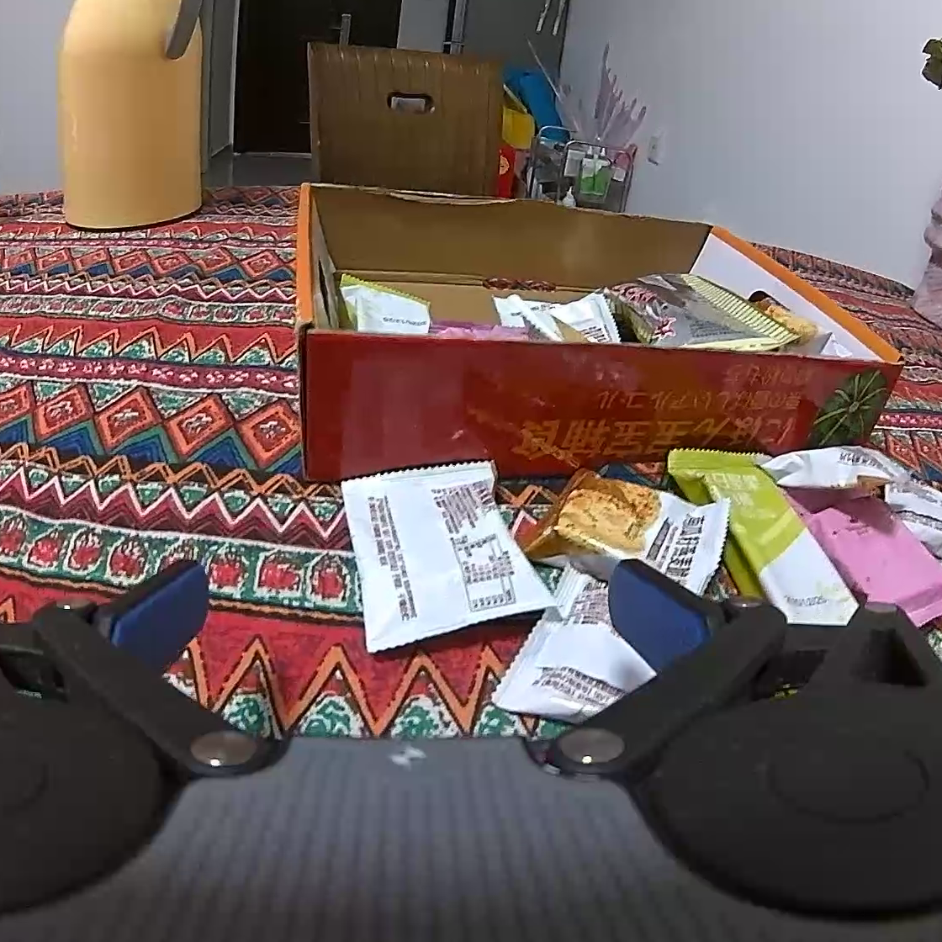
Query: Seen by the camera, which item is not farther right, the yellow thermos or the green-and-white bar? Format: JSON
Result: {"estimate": "the yellow thermos"}
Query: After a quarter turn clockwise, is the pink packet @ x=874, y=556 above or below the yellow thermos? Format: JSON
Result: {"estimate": "below"}
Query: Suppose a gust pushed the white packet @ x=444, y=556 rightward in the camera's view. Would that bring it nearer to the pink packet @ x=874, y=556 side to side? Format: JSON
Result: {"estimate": "yes"}
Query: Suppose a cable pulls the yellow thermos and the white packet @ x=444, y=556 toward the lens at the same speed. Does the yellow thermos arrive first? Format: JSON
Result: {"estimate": "no"}
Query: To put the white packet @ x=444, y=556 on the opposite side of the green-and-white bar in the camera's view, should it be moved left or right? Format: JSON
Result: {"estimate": "right"}
